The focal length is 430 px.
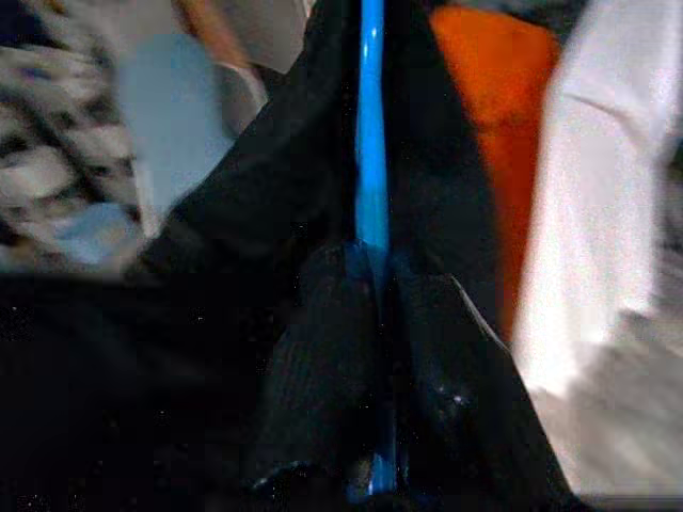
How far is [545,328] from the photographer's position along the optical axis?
2.319ft

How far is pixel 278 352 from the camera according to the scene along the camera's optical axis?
0.198 feet

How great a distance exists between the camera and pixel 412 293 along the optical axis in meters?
0.071

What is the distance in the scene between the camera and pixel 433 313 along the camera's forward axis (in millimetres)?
66

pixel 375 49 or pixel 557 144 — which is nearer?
pixel 375 49

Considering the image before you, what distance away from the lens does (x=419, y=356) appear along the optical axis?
2.38 inches

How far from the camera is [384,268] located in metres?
0.087

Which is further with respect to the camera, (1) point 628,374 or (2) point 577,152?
(1) point 628,374

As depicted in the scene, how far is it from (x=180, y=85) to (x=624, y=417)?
3.740 feet

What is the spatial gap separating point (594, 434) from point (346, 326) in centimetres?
98.3

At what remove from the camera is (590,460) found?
809mm

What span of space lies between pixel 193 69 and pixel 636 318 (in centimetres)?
113.9

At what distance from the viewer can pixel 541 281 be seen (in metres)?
0.651

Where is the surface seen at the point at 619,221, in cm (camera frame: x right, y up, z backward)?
(43.2, 4.3, -66.5)

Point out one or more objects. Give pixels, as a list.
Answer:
- glossy blue plastic hanger (370, 193)

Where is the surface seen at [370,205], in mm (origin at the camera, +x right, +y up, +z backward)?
(6, 10, -97)

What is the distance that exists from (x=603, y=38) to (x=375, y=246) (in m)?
0.600

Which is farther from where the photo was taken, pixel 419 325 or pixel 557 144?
pixel 557 144
